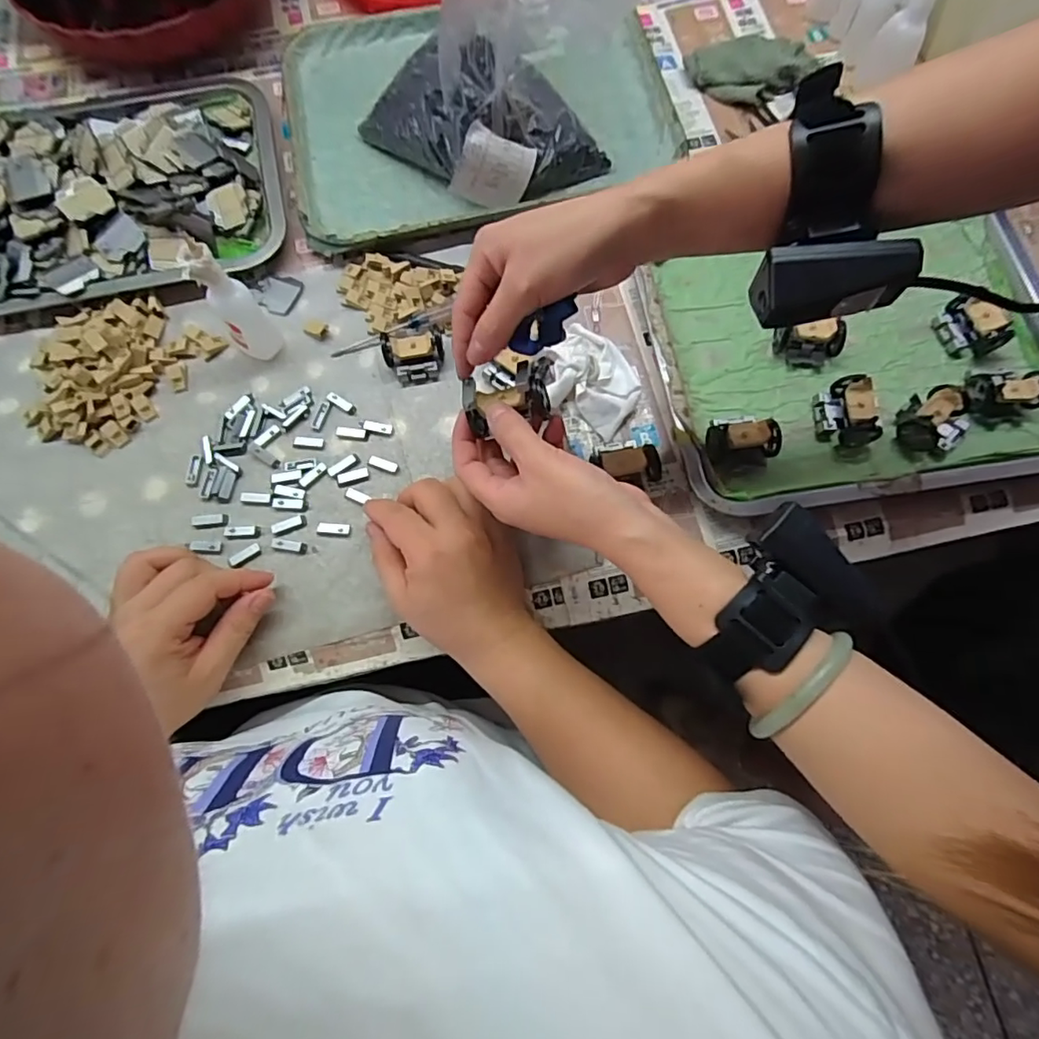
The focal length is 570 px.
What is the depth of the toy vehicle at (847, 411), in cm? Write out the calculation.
Edge pixels: (848, 375), (848, 449)
Physical span ~ 5.5 cm
Span in pixels = 449 - 375 = 74 px
Depth = focal length * physical span / span in pixels = 570 * 5.5 / 74 = 42.4 cm
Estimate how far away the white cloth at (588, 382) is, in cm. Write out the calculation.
Edge pixels: (546, 351), (636, 410)
Physical span ~ 8.3 cm
Span in pixels = sqrt((636 - 546)**2 + (410 - 351)**2) = 108 px
Depth = focal length * physical span / span in pixels = 570 * 8.3 / 108 = 43.8 cm
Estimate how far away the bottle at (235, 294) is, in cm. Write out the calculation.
Edge pixels: (185, 240), (273, 358)
Physical span ~ 11.1 cm
Span in pixels = sqrt((273 - 185)**2 + (358 - 240)**2) = 147 px
Depth = focal length * physical span / span in pixels = 570 * 11.1 / 147 = 43.0 cm
